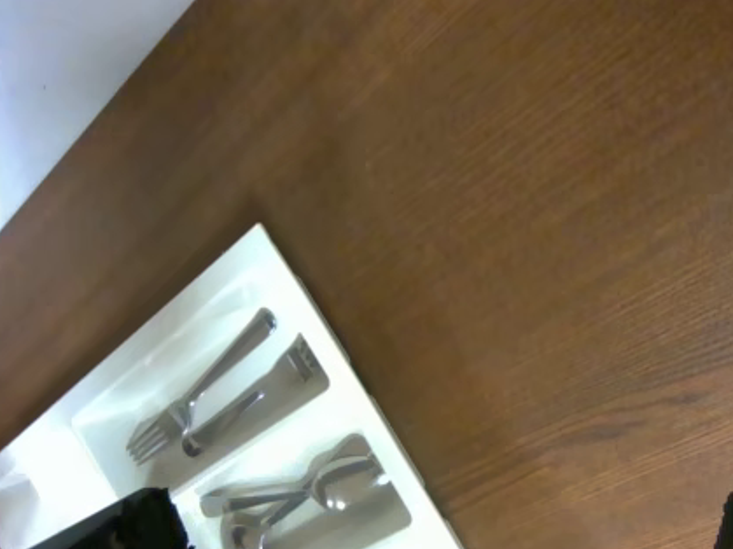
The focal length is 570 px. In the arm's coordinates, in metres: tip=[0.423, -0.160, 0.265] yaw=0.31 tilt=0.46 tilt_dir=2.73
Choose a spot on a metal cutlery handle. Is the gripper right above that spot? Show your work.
Metal cutlery handle: pixel (261, 327)
Where the gripper would land: (601, 313)
Error right in the image: about -0.247 m
Error up in the image: about -0.022 m
Image right, in the arm's axes = (cos(yaw), sin(yaw)) = (cos(0.31), sin(0.31)) = (0.952, 0.305)
Image up, in the arm's axes = (-sin(yaw), cos(yaw)) = (-0.305, 0.952)
Move = error right * image right + error up * image up = -0.247 * (0.952, 0.305) + (-0.022) * (-0.305, 0.952) = (-0.228, -0.096) m
New position = tip + move = (0.423, -0.160) + (-0.228, -0.096) = (0.195, -0.256) m
Length of the move = sqrt((-0.228)^2 + (-0.096)^2) = 0.247 m
Lined up (within 0.02 m)? 0.247 >= 0.02, so no
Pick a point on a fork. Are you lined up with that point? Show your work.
Fork: pixel (172, 425)
Where the gripper would land: (601, 313)
Error right in the image: about -0.339 m
Error up in the image: about -0.109 m
Image right, in the arm's axes = (cos(yaw), sin(yaw)) = (cos(0.31), sin(0.31)) = (0.952, 0.305)
Image up, in the arm's axes = (-sin(yaw), cos(yaw)) = (-0.305, 0.952)
Move = error right * image right + error up * image up = -0.339 * (0.952, 0.305) + (-0.109) * (-0.305, 0.952) = (-0.289, -0.207) m
New position = tip + move = (0.423, -0.160) + (-0.289, -0.207) = (0.134, -0.367) m
Length of the move = sqrt((-0.289)^2 + (-0.207)^2) = 0.355 m
Lined up (within 0.02 m)? 0.355 >= 0.02, so no
